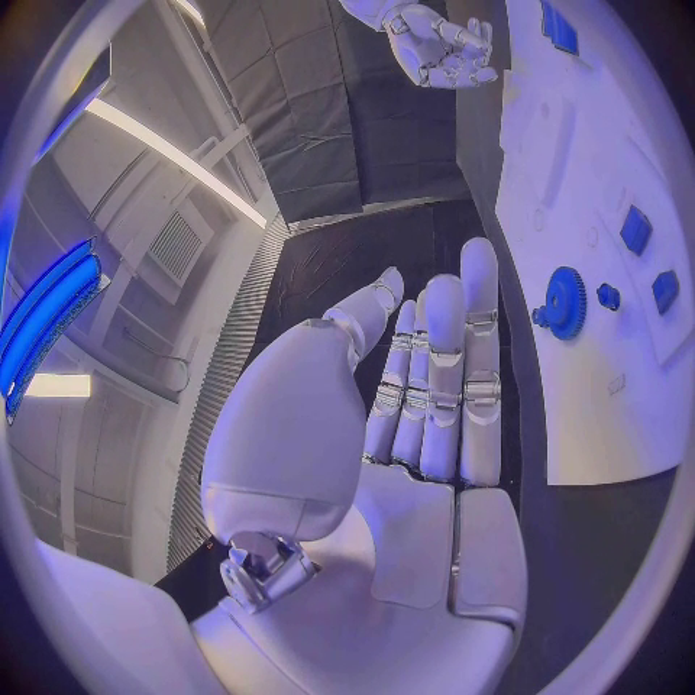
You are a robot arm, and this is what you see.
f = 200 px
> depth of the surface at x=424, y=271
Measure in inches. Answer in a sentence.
Along the camera's viewing axis, the surface at x=424, y=271 is 36.6 in out.
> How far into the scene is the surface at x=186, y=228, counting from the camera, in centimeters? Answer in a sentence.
The distance between the lens and the surface at x=186, y=228 is 144.4 cm.
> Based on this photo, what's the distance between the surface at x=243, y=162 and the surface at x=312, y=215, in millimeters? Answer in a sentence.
The segment joining the surface at x=243, y=162 and the surface at x=312, y=215 has a length of 1853 mm.
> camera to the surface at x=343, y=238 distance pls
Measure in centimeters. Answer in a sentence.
From where the picture was taken, the surface at x=343, y=238 is about 126.3 cm away.
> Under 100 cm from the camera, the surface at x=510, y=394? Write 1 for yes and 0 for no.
1
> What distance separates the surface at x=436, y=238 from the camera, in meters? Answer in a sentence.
The estimated depth of the surface at x=436, y=238 from the camera is 0.988 m.
